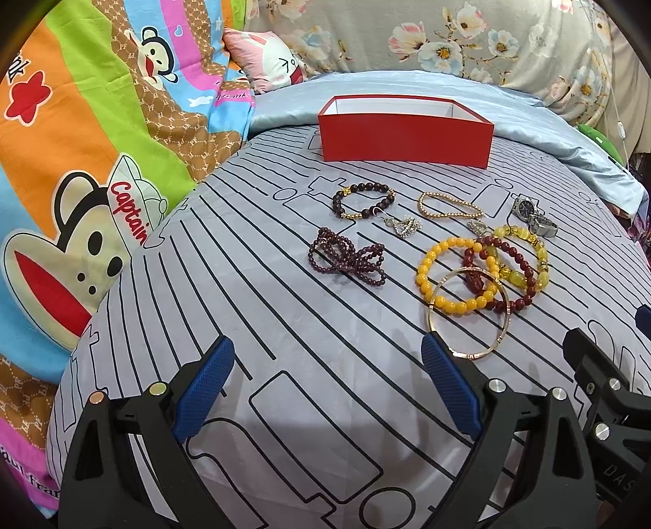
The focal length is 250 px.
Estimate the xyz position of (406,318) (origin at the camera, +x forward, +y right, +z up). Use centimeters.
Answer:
(14.3, 4.9, -3.3)

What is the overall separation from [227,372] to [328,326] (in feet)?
0.21

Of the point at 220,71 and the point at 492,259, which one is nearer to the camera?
the point at 492,259

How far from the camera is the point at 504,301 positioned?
13.1cm

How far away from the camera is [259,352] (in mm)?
138

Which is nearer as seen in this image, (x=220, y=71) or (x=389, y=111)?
(x=389, y=111)

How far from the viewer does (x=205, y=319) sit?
15.7cm

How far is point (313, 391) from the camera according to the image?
119 millimetres

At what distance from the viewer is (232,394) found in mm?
119

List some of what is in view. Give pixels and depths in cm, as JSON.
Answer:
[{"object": "open red cardboard box", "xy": [406, 136], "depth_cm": 26.5}]

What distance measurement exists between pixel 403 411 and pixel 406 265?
10.1cm

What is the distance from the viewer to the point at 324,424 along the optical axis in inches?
4.16

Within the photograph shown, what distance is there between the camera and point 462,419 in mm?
63

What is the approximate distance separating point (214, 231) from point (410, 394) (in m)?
0.22

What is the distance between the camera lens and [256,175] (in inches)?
11.90

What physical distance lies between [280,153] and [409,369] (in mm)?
343

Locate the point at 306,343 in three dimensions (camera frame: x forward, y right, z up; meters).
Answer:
(0.140, -0.011, -0.046)

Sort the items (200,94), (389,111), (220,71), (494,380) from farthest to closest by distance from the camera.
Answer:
(220,71), (200,94), (389,111), (494,380)
